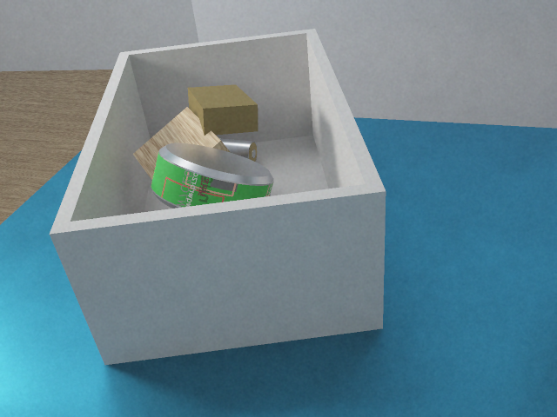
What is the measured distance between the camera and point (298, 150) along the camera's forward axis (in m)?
0.615

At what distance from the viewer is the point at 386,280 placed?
1.465 feet

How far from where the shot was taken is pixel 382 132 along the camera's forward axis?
0.636 metres

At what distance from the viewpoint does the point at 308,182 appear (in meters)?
0.564

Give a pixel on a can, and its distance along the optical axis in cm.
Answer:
(206,176), 37.1 cm

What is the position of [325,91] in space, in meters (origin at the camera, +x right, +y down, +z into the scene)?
(0.040, -0.098, 0.477)

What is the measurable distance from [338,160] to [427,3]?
1.571ft

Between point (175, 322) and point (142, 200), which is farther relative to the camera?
point (142, 200)

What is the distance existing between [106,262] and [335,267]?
0.473 ft

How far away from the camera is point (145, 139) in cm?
60.0

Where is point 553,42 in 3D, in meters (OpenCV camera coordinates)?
(0.387, -0.235, 0.800)

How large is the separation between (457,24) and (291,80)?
35.7 centimetres

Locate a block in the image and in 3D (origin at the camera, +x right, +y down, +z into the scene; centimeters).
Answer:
(224, 109), at (-4.4, -8.0, 45.9)

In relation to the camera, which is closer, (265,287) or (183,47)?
(265,287)

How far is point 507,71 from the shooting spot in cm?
84.2

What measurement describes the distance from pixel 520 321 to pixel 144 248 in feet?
0.869

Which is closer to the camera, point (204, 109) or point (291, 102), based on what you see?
point (204, 109)

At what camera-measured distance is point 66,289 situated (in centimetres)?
47.2

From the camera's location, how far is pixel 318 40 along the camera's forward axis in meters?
0.552
